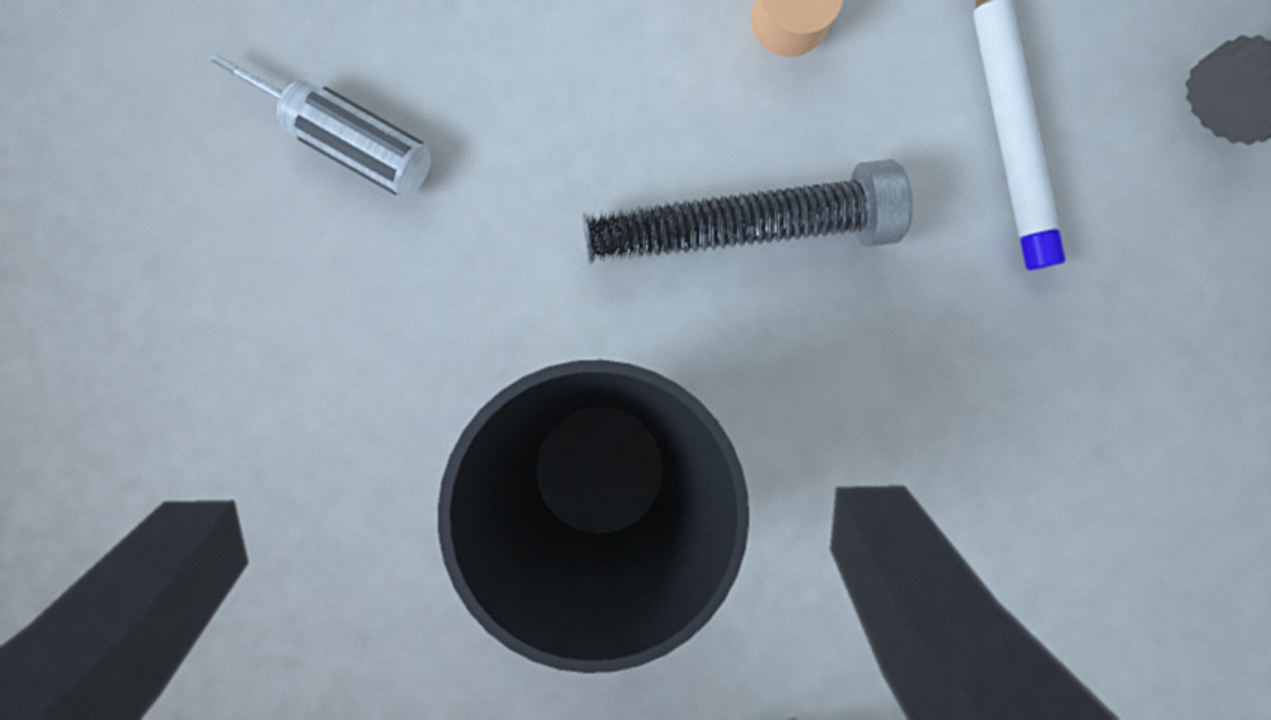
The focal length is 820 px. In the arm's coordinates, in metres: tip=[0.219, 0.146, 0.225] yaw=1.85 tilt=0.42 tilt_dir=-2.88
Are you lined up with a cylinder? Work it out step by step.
Cylinder: at (792, 24)
Where the gripper would land: (586, 432)
Gap right in the image: about 0.079 m
Gap up in the image: about 0.147 m
Image right, in the arm's axes = (cos(yaw), sin(yaw)) = (cos(1.85), sin(1.85)) = (-0.276, 0.961)
Image up, in the arm's axes = (-sin(yaw), cos(yaw)) = (-0.961, -0.276)
Move = gap right * image right + gap up * image up = 0.079 * (-0.276, 0.961) + 0.147 * (-0.961, -0.276) = (-0.163, 0.035) m
New position = tip + move = (0.219, 0.146) + (-0.163, 0.035) = (0.056, 0.181) m
Distance to move = sqrt((-0.163)^2 + 0.035^2) = 0.167 m
Lined up (within 0.02 m)? 0.167 >= 0.02, so no
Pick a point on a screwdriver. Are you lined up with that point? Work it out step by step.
Screwdriver: at (345, 132)
Where the gripper would land: (586, 432)
Gap right in the image: about -0.083 m
Gap up in the image: about 0.110 m
Image right, in the arm's axes = (cos(yaw), sin(yaw)) = (cos(1.85), sin(1.85)) = (-0.276, 0.961)
Image up, in the arm's axes = (-sin(yaw), cos(yaw)) = (-0.961, -0.276)
Move = gap right * image right + gap up * image up = -0.083 * (-0.276, 0.961) + 0.110 * (-0.961, -0.276) = (-0.083, -0.110) m
New position = tip + move = (0.219, 0.146) + (-0.083, -0.110) = (0.136, 0.036) m
Distance to move = sqrt((-0.083)^2 + (-0.110)^2) = 0.138 m
Lined up (within 0.02 m)? 0.138 >= 0.02, so no
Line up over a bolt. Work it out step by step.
Bolt: at (765, 216)
Where the gripper would land: (586, 432)
Gap right in the image: about 0.067 m
Gap up in the image: about 0.077 m
Image right, in the arm's axes = (cos(yaw), sin(yaw)) = (cos(1.85), sin(1.85)) = (-0.276, 0.961)
Image up, in the arm's axes = (-sin(yaw), cos(yaw)) = (-0.961, -0.276)
Move = gap right * image right + gap up * image up = 0.067 * (-0.276, 0.961) + 0.077 * (-0.961, -0.276) = (-0.092, 0.043) m
New position = tip + move = (0.219, 0.146) + (-0.092, 0.043) = (0.127, 0.189) m
Distance to move = sqrt((-0.092)^2 + 0.043^2) = 0.102 m
Lined up before the move (within 0.02 m)? 0.102 >= 0.02, so no
